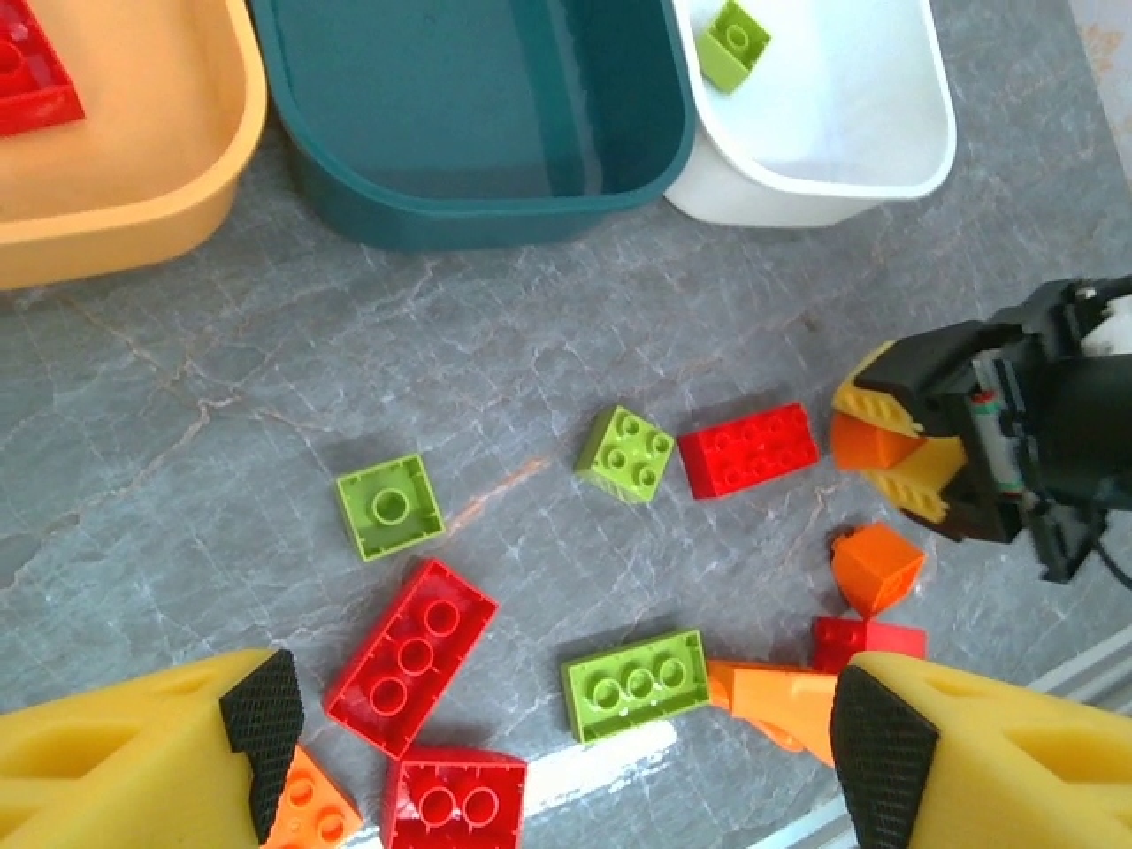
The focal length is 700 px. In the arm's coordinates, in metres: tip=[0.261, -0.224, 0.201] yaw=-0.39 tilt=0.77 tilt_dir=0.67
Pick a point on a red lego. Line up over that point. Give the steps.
Red lego: pixel (36, 71)
Where the gripper would land: (356, 611)
Offset right in the picture ≈ -0.118 m
Offset up in the picture ≈ 0.182 m
Picture right, in the arm's axes = (cos(yaw), sin(yaw)) = (cos(-0.39), sin(-0.39)) = (0.925, -0.380)
Picture up, in the arm's axes = (-sin(yaw), cos(yaw)) = (0.380, 0.925)
Move = offset right × picture right + offset up × picture up = -0.118 × (0.925, -0.380) + 0.182 × (0.380, 0.925) = (-0.040, 0.213) m
New position = tip + move = (0.261, -0.224) + (-0.040, 0.213) = (0.221, -0.011) m
Distance to move = √((-0.040)² + 0.213²) = 0.217 m
Lined up already (within 0.02 m)? 0.217 ≥ 0.02, so no
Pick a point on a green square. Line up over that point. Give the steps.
Green square: pixel (386, 504)
Where the gripper would land: (356, 611)
Offset right in the picture ≈ 0.006 m
Offset up in the picture ≈ 0.039 m
Picture right, in the arm's axes = (cos(yaw), sin(yaw)) = (cos(-0.39), sin(-0.39)) = (0.925, -0.380)
Picture up, in the arm's axes = (-sin(yaw), cos(yaw)) = (0.380, 0.925)
Move = offset right × picture right + offset up × picture up = 0.006 × (0.925, -0.380) + 0.039 × (0.380, 0.925) = (0.020, 0.034) m
New position = tip + move = (0.261, -0.224) + (0.020, 0.034) = (0.281, -0.190) m
Distance to move = √(0.020² + 0.034²) = 0.039 m
Lined up already (within 0.02 m)? 0.039 ≥ 0.02, so no
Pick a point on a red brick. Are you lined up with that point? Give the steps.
Red brick: pixel (749, 448)
Where the gripper would land: (356, 611)
Offset right in the picture ≈ 0.171 m
Offset up in the picture ≈ 0.069 m
Picture right, in the arm's axes = (cos(yaw), sin(yaw)) = (cos(-0.39), sin(-0.39)) = (0.925, -0.380)
Picture up, in the arm's axes = (-sin(yaw), cos(yaw)) = (0.380, 0.925)
Move = offset right × picture right + offset up × picture up = 0.171 × (0.925, -0.380) + 0.069 × (0.380, 0.925) = (0.184, -0.001) m
New position = tip + move = (0.261, -0.224) + (0.184, -0.001) = (0.445, -0.225) m
Distance to move = √(0.184² + (-0.001)²) = 0.184 m
Lined up (within 0.02 m)? 0.184 ≥ 0.02, so no
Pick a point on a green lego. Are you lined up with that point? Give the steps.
Green lego: pixel (733, 43)
Where the gripper would land: (356, 611)
Offset right in the picture ≈ 0.177 m
Offset up in the picture ≈ 0.288 m
Picture right, in the arm's axes = (cos(yaw), sin(yaw)) = (cos(-0.39), sin(-0.39)) = (0.925, -0.380)
Picture up, in the arm's axes = (-sin(yaw), cos(yaw)) = (0.380, 0.925)
Move = offset right × picture right + offset up × picture up = 0.177 × (0.925, -0.380) + 0.288 × (0.380, 0.925) = (0.273, 0.199) m
New position = tip + move = (0.261, -0.224) + (0.273, 0.199) = (0.534, -0.025) m
Distance to move = √(0.273² + 0.199²) = 0.338 m
Lined up (within 0.02 m)? 0.338 ≥ 0.02, so no
